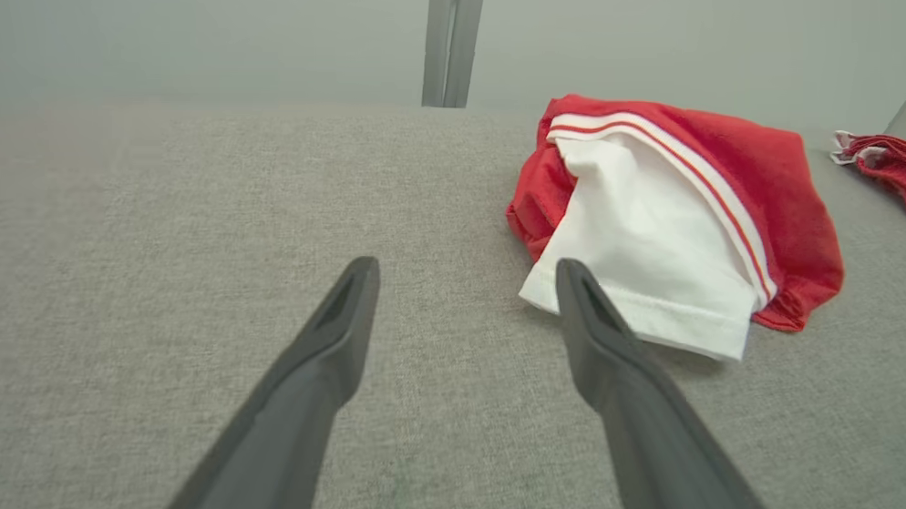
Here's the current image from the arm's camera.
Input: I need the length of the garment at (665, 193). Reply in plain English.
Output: Lengthwise, the garment at (665, 193) comes in at around 173 mm.
